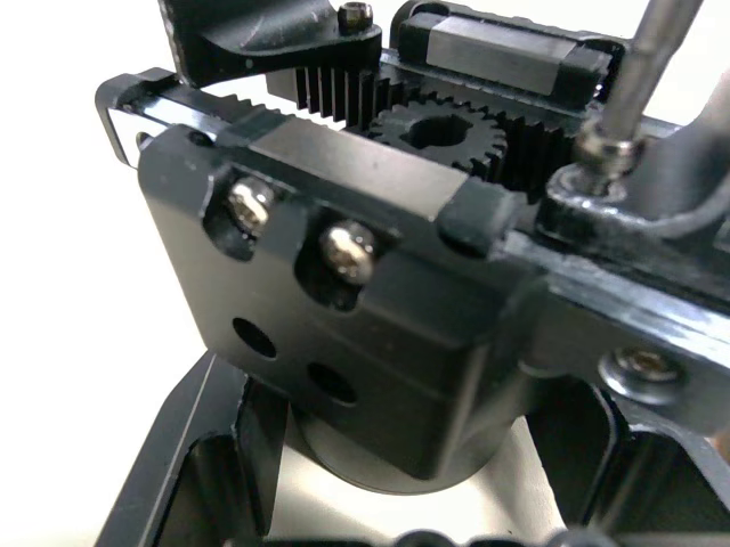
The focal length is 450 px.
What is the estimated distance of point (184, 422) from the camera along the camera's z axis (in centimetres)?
6.0

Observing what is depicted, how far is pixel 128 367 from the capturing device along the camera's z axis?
0.10 meters

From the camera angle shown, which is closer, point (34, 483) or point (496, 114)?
point (496, 114)

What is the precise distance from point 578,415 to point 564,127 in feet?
0.14

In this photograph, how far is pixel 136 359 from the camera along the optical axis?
3.93 inches

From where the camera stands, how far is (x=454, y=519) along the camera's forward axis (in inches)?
3.21

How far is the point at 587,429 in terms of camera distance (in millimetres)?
65

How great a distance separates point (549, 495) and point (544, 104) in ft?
0.23

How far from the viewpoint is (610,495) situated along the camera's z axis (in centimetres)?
6.3

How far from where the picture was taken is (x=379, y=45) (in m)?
0.07

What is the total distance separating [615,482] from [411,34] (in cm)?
7.1

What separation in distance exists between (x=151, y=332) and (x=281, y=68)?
0.231 ft

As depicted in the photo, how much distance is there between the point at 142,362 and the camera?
9.9cm

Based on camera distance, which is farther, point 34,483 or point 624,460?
point 34,483

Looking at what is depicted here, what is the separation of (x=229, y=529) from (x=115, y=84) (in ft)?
0.21

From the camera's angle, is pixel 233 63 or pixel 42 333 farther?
pixel 42 333

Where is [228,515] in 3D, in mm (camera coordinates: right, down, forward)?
(-19, 35, 63)

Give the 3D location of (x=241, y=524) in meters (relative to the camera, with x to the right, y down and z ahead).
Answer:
(-0.018, 0.038, 0.065)

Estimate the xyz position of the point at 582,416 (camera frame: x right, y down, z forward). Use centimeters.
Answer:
(3.3, 2.2, 6.6)

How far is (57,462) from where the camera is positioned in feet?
0.28
